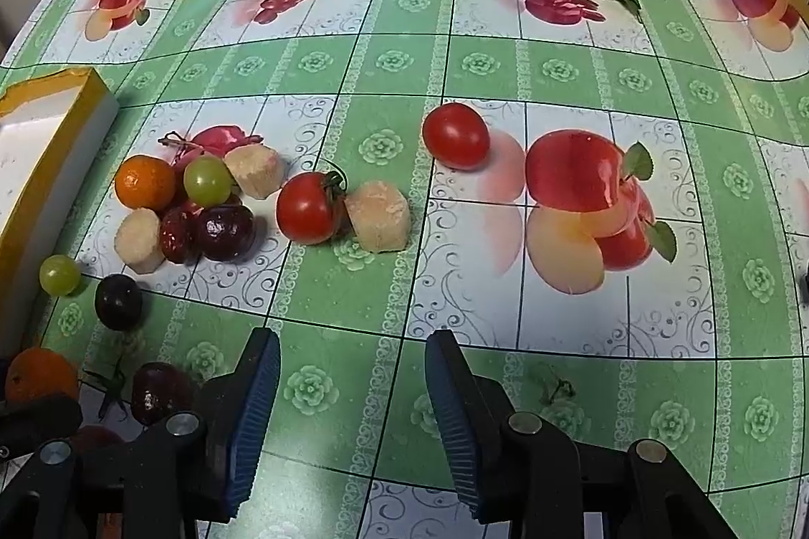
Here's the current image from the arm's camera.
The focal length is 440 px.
More than 1.4 cm wide: is that true of the tomato seen at <454, 132>?
Yes.
Using depth, how far is the green grape seen at <208, 181> from the tomato seen at <454, 132>? (in cm) Answer in a sentence.
The 3D distance between the green grape seen at <208, 181> and the tomato seen at <454, 132> comes to 12.2 cm.
How far off is the tomato seen at <454, 132> from whoever took this picture? (in cm) Answer in a sentence.
The tomato seen at <454, 132> sits 19.2 cm from the camera.
From this vantage point, how far off is the green grape seen at <208, 181>? (in cm) Answer in a sentence.
Relative to the camera, the green grape seen at <208, 181> sits at a depth of 21.4 cm.
